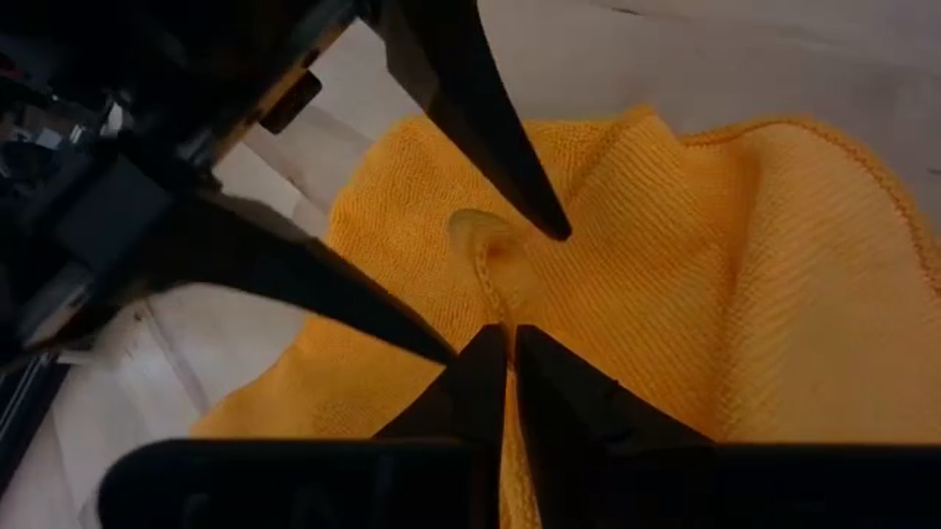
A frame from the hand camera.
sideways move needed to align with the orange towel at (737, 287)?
I'd say 0.050 metres to the right.
